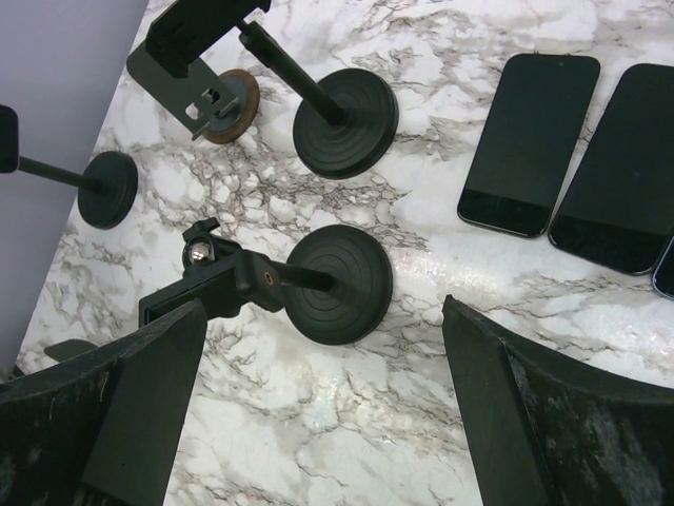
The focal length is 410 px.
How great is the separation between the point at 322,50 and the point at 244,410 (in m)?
0.391

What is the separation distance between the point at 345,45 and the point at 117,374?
428mm

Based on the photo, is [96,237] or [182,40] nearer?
[182,40]

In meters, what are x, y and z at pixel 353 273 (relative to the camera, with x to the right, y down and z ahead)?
(0.012, 0.016, 0.369)

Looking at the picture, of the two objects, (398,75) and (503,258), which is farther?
(398,75)

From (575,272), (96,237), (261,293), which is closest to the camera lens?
(261,293)

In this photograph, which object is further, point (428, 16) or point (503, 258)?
point (428, 16)

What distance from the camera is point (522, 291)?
31.9cm

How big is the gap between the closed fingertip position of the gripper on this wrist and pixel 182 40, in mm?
185

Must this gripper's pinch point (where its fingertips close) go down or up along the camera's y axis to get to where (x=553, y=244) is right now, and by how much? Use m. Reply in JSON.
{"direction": "up", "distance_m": 0.028}

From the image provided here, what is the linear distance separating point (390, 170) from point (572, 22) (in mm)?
188

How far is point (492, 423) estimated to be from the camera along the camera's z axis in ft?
0.327

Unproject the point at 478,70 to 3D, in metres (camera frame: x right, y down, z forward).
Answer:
(0.123, -0.164, 0.364)

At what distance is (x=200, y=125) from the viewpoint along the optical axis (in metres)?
0.459

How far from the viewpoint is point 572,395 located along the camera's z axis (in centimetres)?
6.6

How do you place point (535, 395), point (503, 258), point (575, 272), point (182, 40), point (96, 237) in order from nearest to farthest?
point (535, 395) < point (182, 40) < point (575, 272) < point (503, 258) < point (96, 237)

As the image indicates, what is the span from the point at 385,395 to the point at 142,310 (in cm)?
22.0

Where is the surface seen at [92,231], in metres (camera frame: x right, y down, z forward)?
(-0.359, -0.035, 0.594)

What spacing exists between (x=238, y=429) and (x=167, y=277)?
0.665 ft

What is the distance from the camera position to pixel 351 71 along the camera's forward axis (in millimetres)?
409

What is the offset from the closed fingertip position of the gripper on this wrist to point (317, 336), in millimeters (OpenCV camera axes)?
(-15, 56, 234)

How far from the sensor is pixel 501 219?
329mm

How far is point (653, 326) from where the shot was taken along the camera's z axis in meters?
0.277

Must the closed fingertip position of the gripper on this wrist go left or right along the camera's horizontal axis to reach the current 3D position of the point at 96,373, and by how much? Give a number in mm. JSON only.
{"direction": "left", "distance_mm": 45}

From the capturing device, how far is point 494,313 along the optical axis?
1.069ft

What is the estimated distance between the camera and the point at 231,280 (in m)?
0.210

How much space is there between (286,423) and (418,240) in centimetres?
21.4
